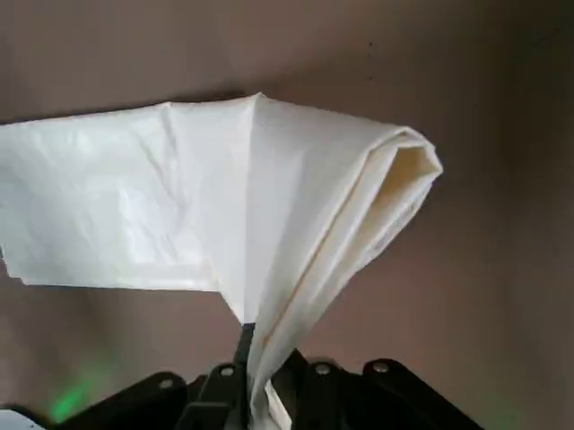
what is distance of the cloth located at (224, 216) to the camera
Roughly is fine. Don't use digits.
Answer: Forty centimetres.
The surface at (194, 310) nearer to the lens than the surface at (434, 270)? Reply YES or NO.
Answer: NO.
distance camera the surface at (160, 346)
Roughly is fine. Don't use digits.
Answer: Fifty-five centimetres.
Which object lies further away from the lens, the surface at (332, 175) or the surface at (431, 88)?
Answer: The surface at (431, 88).
